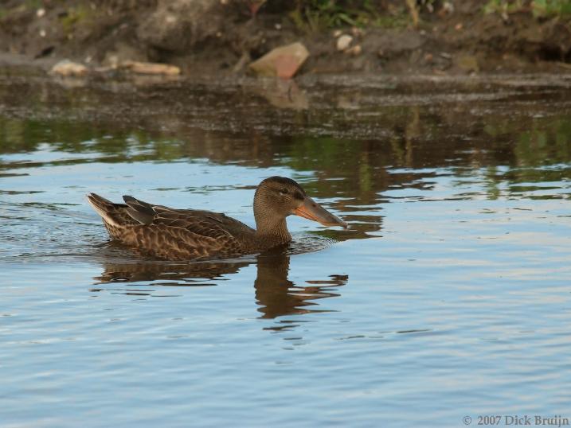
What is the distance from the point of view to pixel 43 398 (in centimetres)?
617

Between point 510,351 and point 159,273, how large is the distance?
131 inches

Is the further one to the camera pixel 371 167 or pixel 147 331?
pixel 371 167

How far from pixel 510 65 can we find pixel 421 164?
25.4ft

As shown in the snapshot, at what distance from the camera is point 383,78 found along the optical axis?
20.5 m

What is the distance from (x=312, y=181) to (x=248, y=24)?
9782 millimetres

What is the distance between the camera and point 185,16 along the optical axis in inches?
882

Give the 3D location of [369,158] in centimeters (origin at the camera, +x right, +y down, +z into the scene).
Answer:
(95, -63, 1408)

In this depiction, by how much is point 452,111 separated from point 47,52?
9.97m

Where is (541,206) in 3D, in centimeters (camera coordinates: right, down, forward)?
(228, -7, 1109)

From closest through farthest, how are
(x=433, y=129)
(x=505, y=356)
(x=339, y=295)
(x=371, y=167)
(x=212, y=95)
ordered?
1. (x=505, y=356)
2. (x=339, y=295)
3. (x=371, y=167)
4. (x=433, y=129)
5. (x=212, y=95)

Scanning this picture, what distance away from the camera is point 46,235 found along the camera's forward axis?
10545mm

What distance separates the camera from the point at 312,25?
2158 centimetres

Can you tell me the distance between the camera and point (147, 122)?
17.4 meters

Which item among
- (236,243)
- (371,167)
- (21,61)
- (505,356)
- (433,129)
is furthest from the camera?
(21,61)

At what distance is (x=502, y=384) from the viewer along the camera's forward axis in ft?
20.6

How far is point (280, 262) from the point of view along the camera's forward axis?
9.79 m

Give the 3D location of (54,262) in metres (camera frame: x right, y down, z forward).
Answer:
(-1.78, 0.37, 9.59)

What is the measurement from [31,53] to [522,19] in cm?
967

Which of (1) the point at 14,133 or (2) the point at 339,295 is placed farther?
(1) the point at 14,133

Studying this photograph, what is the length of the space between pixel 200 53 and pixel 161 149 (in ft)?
26.3

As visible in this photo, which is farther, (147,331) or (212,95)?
(212,95)

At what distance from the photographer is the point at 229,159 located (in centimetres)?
1425
